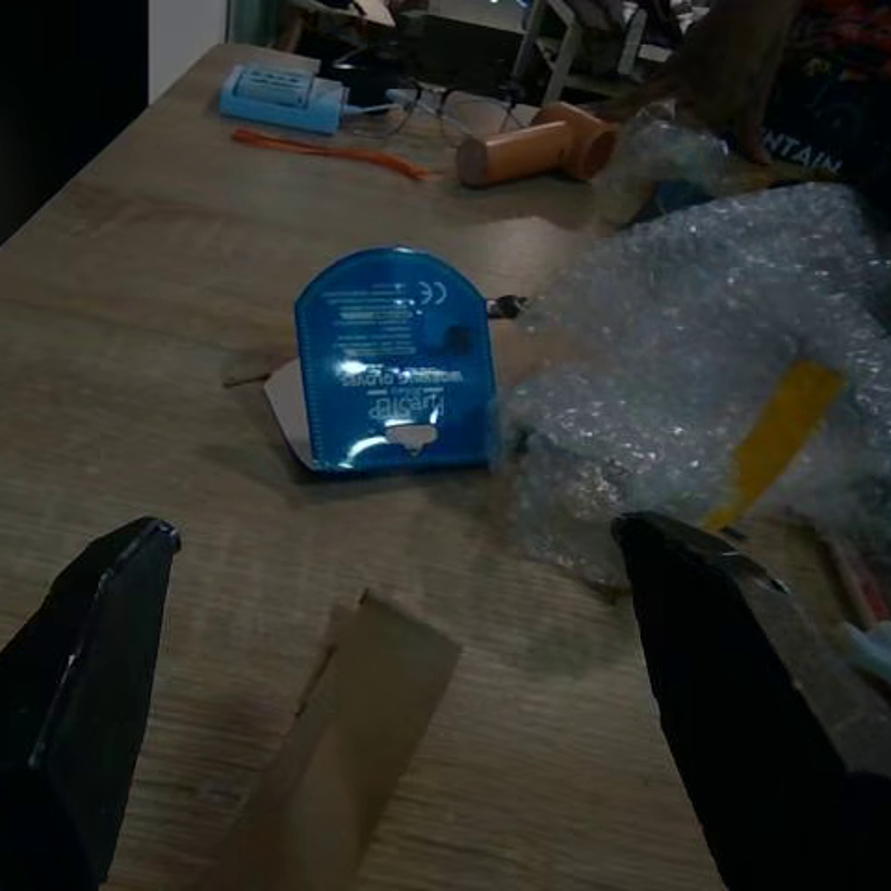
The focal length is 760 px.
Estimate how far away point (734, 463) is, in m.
0.245
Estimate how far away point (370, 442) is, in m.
0.252
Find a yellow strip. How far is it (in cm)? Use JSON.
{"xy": [773, 418], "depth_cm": 24.7}
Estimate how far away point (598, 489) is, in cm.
23.4
